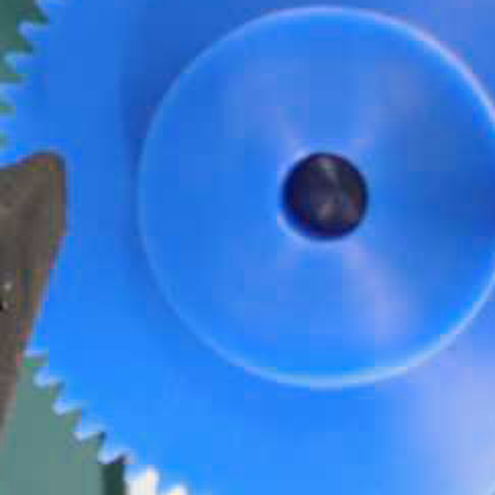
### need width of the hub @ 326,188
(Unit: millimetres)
That'd be about 11 millimetres.

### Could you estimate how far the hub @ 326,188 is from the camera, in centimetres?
I'd estimate 16.6 centimetres.

